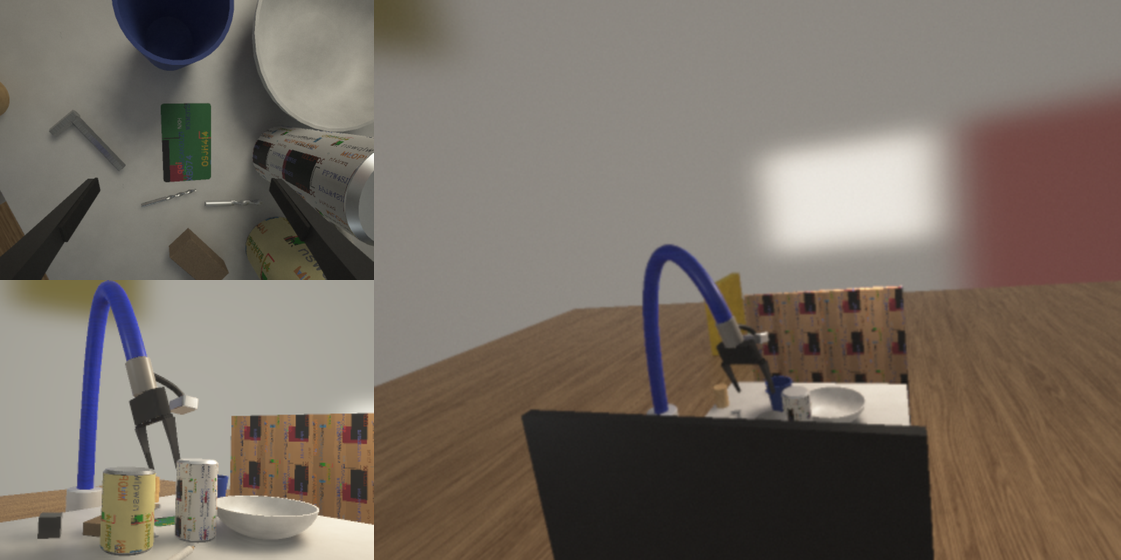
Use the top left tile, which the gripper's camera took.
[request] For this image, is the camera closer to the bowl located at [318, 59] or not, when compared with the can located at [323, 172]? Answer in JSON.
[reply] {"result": false}
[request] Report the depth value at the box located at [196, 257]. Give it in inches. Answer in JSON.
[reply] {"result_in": 8.4}
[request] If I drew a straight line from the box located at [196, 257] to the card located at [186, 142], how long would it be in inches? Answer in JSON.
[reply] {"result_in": 5.0}
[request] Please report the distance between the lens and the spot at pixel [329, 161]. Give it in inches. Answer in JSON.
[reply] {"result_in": 5.0}
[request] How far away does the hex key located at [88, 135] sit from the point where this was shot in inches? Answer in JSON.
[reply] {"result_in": 7.5}
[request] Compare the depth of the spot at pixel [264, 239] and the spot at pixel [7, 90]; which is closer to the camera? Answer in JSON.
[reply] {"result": "spot at pixel [7, 90]"}
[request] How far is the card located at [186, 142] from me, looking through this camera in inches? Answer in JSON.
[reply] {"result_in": 8.4}
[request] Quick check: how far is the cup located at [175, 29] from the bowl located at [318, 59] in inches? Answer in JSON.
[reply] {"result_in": 6.3}
